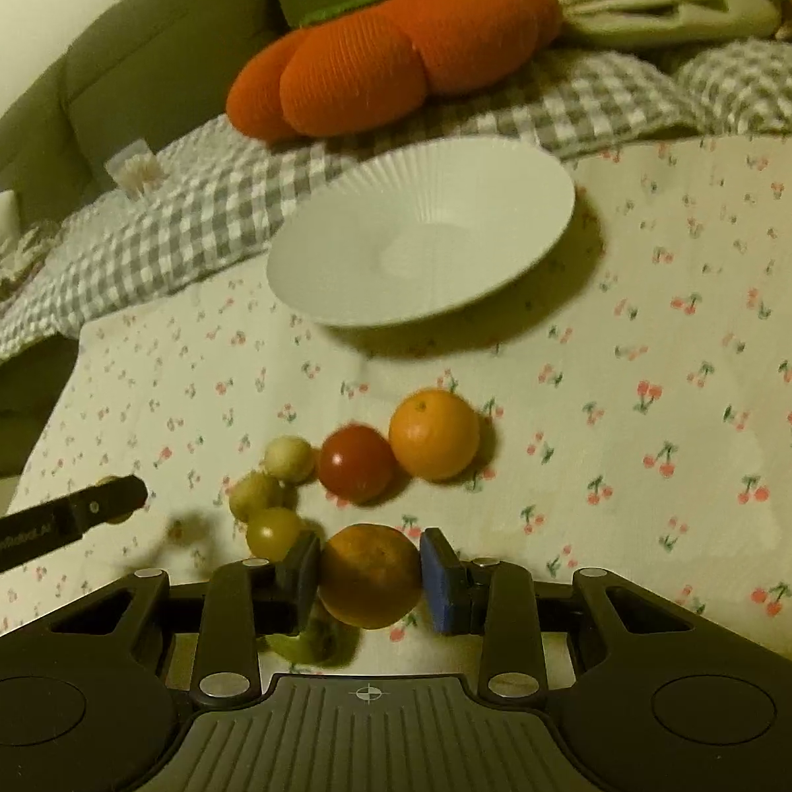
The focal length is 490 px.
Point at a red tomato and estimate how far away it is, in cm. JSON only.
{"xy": [356, 462], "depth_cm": 21.8}
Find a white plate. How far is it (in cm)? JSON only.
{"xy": [422, 230], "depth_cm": 33.7}
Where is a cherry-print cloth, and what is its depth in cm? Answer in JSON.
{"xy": [686, 385], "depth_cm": 19.0}
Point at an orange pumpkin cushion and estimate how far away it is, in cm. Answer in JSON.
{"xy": [452, 36], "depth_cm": 29.0}
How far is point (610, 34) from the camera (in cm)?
35.6
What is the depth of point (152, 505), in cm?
29.6
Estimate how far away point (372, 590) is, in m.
0.123
